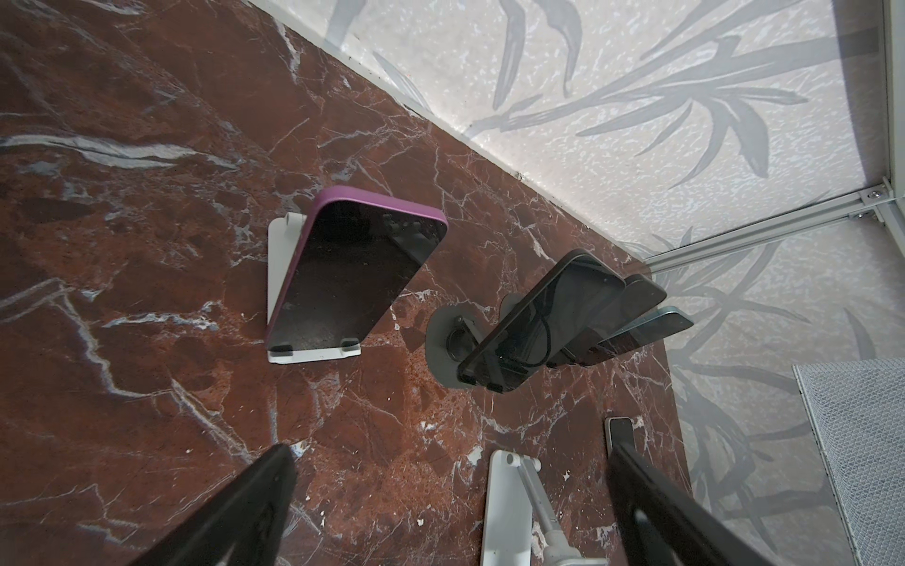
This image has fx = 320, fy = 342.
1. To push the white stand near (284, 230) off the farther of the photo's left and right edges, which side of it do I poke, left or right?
Left.
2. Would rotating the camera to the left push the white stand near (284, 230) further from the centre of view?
No.
